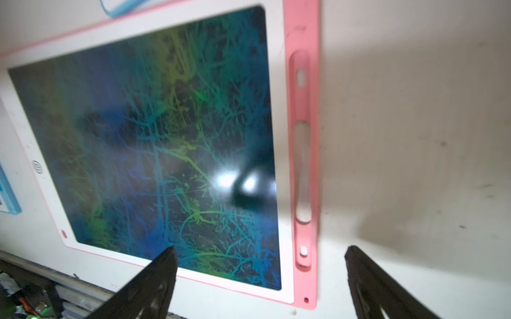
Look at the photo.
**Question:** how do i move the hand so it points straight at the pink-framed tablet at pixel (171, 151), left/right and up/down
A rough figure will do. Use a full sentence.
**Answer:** Lining the jaws up with the pink-framed tablet at pixel (171, 151) requires a translation of 61 mm to the left and 36 mm up.

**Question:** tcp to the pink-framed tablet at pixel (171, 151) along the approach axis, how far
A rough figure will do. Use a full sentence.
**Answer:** Along the gripper's pointing direction, the pink-framed tablet at pixel (171, 151) lies ahead of the fingertips by 50 mm.

